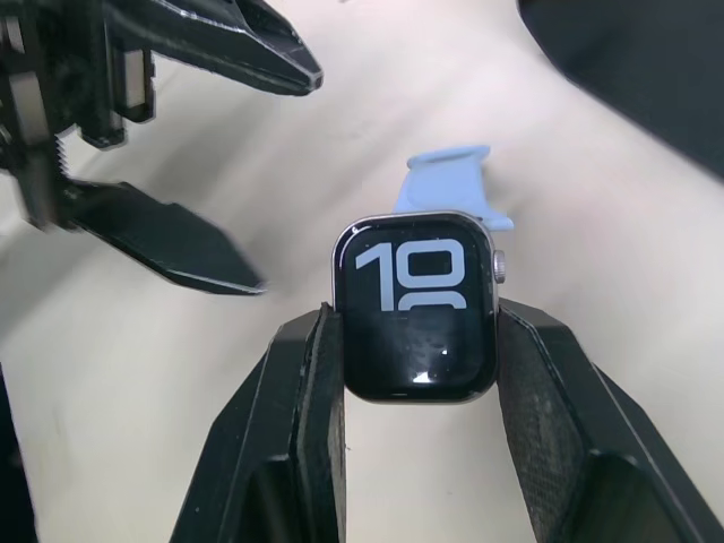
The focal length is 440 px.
the point at (454, 315) camera depth (cm): 9.0
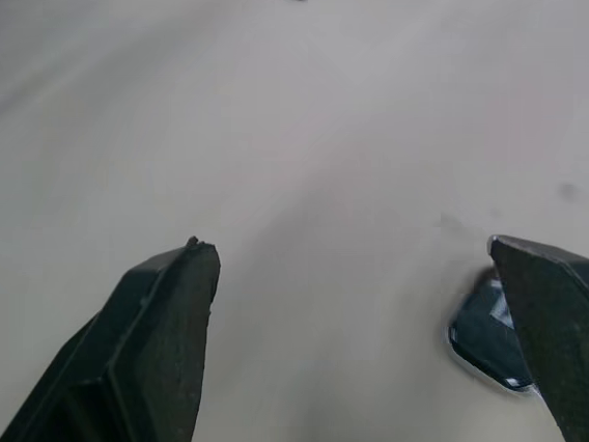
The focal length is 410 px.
the point at (46, 99) camera depth (cm): 20.9
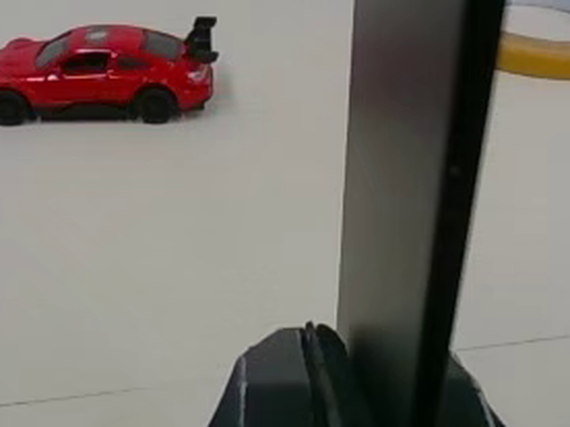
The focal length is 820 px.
the point at (298, 423) camera depth (cm): 6.9
